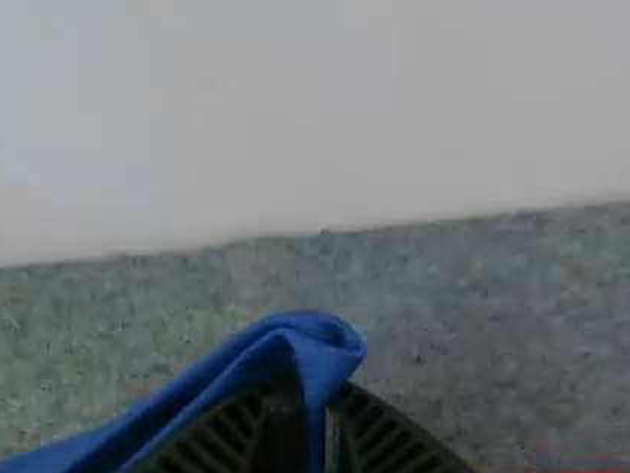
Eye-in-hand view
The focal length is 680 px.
the surface at column 549, row 49 depth from viewpoint = 42.4 centimetres
the surface at column 114, row 408 depth from viewpoint = 39.0 centimetres
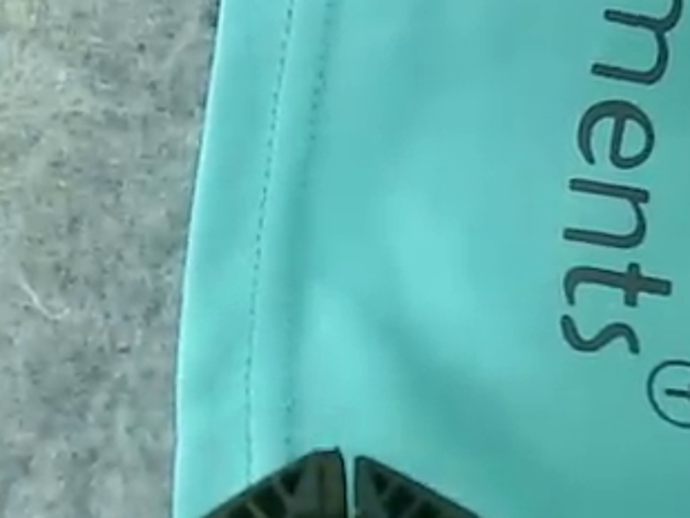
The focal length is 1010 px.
the surface at column 467, row 148 depth from viewpoint = 15.9 centimetres
the surface at column 56, row 289 depth from viewpoint = 16.7 centimetres
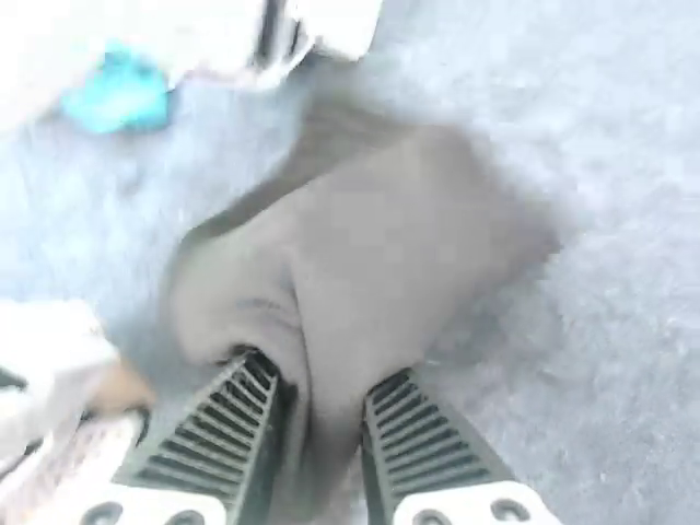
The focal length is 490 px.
the grey carpet table at column 613, row 329 depth from viewpoint = 30.4 centimetres
the surface at column 660, row 19 depth from viewpoint = 31.7 centimetres
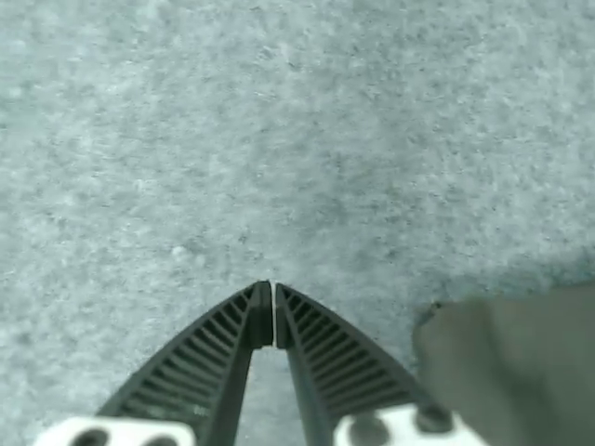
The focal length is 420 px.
the olive shirt at column 510, row 363 depth from viewpoint = 20.0 centimetres
the surface at column 230, row 310 depth from viewpoint = 11.6 centimetres
